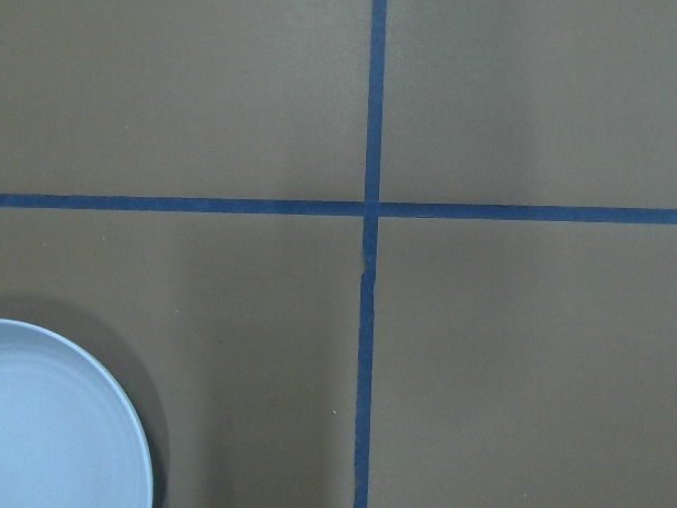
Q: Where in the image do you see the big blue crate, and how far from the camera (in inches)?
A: Not in frame.
Q: Give the depth of the blue plate relative to the camera. I need it in inches. A rough figure will do. Just the number.
A: 14
